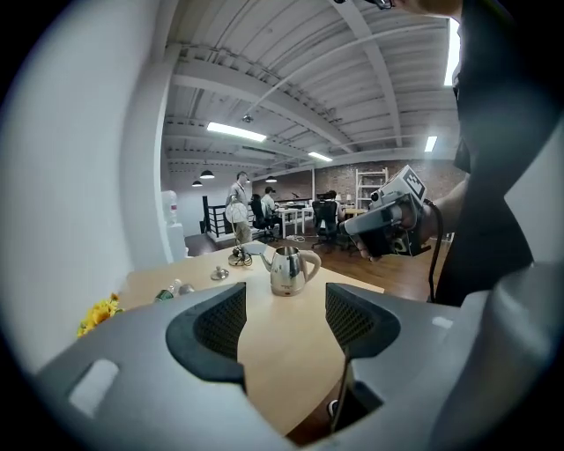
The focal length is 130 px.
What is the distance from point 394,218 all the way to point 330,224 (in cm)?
222.1

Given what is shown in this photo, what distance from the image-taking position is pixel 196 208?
5.079 metres

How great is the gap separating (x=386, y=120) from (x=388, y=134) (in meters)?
0.831

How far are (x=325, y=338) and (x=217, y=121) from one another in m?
3.693

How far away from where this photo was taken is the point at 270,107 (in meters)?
1.752

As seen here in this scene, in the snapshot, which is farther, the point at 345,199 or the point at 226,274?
the point at 345,199

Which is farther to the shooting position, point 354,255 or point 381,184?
point 381,184

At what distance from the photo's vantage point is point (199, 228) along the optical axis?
5.171 metres

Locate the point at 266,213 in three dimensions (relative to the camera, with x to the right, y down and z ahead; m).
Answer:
(-0.399, -0.222, 3.227)

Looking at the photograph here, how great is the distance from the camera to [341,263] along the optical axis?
2.152 metres

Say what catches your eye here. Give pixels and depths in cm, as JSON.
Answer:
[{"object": "teapot", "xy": [286, 269], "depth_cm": 49.2}]

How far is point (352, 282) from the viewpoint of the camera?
538mm

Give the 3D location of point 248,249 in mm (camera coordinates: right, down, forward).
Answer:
(-248, 199, 947)

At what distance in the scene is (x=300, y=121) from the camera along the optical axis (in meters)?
2.217

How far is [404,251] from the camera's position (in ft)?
0.591

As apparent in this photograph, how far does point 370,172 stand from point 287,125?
3.012 m

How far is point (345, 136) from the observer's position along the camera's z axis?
3.328m

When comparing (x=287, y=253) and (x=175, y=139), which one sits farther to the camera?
(x=175, y=139)
